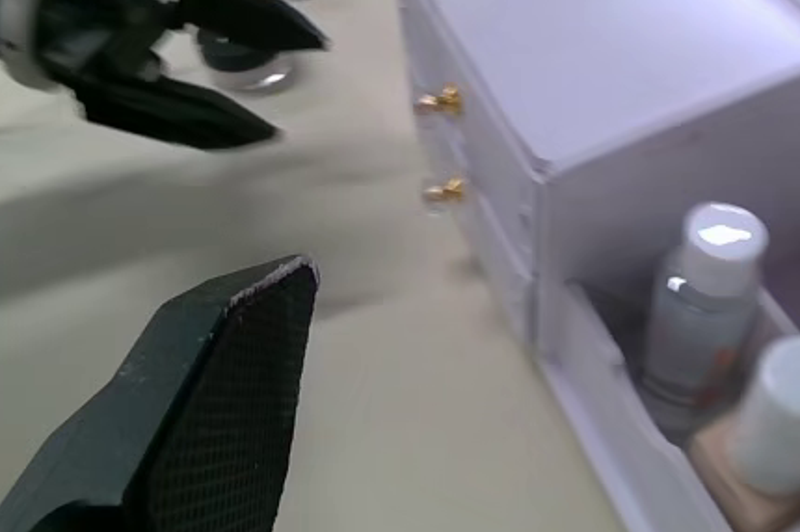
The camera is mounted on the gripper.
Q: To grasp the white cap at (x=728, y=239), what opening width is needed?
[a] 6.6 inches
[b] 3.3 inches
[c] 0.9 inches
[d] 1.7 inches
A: [c]
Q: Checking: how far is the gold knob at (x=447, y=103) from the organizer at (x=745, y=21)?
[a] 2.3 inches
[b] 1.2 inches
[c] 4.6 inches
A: [c]
